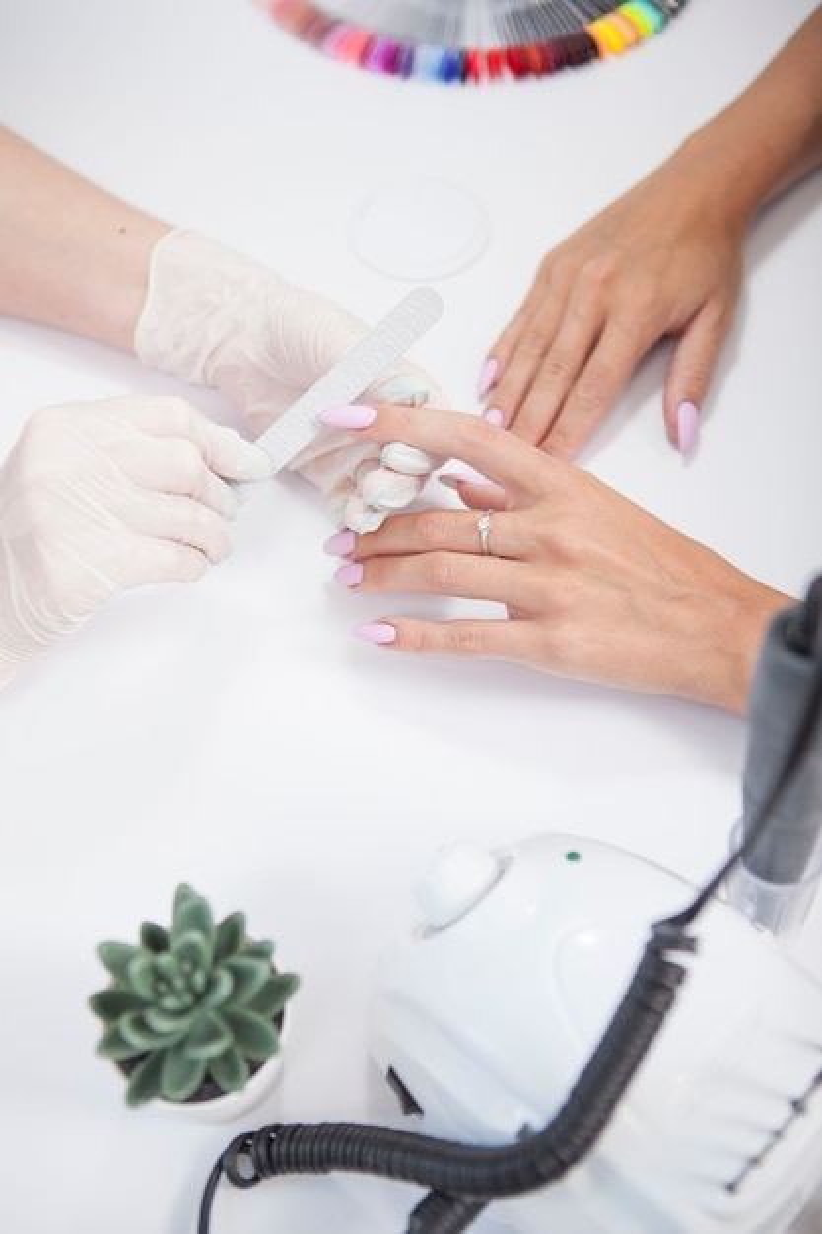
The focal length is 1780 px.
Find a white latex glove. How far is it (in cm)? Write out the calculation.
Location: (276, 365)
Edge pixels: (154, 251), (418, 491)
Size in the image = sqrt((418 - 154)^2 + (491 - 251)^2) = 357 px
Real size: about 15.6 cm
Distance = focal length * real size / size in the image = 1780 * 15.6 / 357 = 77.8 cm
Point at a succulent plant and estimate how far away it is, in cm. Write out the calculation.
Location: (190, 1004)
Edge pixels: (129, 1102), (245, 919)
Size in the image = sqrt((245 - 129)^2 + (1102 - 919)^2) = 217 px
Real size: about 7.0 cm
Distance = focal length * real size / size in the image = 1780 * 7.0 / 217 = 57.4 cm
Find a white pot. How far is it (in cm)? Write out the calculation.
Location: (243, 1095)
Edge pixels: (192, 1120), (290, 1020)
Size in the image = sqrt((290 - 192)^2 + (1120 - 1020)^2) = 140 px
Real size: about 4.9 cm
Distance = focal length * real size / size in the image = 1780 * 4.9 / 140 = 62.3 cm
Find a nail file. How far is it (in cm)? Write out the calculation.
Location: (351, 375)
Edge pixels: (243, 485), (436, 292)
Size in the image = sqrt((436 - 243)^2 + (485 - 292)^2) = 273 px
Real size: about 11.1 cm
Distance = focal length * real size / size in the image = 1780 * 11.1 / 273 = 72.4 cm
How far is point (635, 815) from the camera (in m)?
0.694
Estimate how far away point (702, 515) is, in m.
0.766
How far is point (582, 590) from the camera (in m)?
0.717
